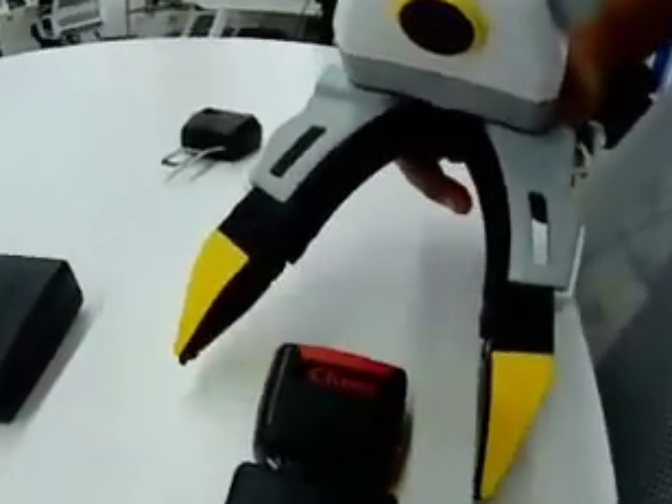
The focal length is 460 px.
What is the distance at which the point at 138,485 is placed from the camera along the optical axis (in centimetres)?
13.3

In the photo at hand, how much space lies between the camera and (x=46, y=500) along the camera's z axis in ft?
0.395

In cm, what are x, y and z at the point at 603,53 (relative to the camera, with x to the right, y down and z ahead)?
(12.0, -9.6, 17.1)

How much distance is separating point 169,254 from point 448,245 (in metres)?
0.162

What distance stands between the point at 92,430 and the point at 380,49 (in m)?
0.171

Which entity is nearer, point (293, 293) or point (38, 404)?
point (38, 404)

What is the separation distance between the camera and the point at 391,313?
221mm

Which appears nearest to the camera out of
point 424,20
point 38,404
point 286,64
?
point 424,20

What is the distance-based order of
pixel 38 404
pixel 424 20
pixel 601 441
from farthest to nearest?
pixel 601 441 > pixel 38 404 > pixel 424 20

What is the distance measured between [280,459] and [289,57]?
1.990ft

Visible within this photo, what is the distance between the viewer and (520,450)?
167mm

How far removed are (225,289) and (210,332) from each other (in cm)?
1.9

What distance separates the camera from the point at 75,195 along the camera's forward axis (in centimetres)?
27.7

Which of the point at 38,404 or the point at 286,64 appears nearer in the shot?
the point at 38,404

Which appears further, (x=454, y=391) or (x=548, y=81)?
(x=454, y=391)

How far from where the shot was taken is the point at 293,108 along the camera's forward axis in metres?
0.439

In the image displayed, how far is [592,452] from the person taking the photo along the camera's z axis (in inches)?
6.73

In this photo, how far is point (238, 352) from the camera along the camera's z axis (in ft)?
0.617

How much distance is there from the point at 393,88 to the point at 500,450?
131 mm

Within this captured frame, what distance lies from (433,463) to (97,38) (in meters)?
4.522

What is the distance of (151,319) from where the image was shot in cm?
19.6

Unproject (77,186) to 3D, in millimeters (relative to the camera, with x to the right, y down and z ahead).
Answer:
(-176, -54, 286)

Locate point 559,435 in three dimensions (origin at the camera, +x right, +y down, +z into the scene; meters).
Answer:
(0.102, 0.075, 0.177)
